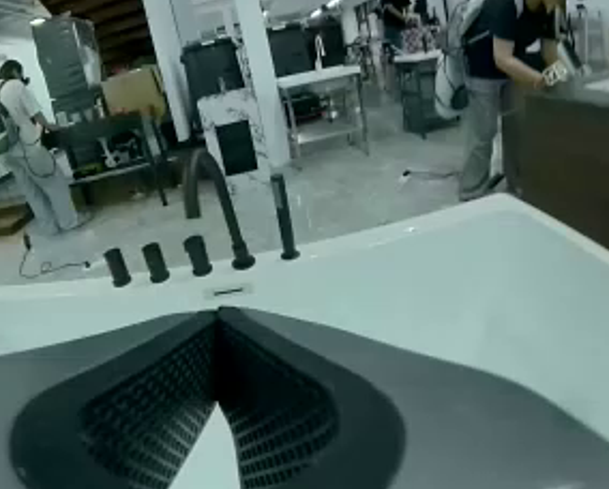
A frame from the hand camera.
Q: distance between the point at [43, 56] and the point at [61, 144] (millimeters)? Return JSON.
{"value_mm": 1193}
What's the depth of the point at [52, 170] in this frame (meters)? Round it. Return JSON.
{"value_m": 2.02}
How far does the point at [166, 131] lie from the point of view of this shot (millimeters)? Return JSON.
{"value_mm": 2985}
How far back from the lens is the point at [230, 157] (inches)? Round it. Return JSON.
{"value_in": 95}
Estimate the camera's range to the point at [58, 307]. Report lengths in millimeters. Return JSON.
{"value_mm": 667}
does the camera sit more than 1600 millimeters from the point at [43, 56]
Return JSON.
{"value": true}
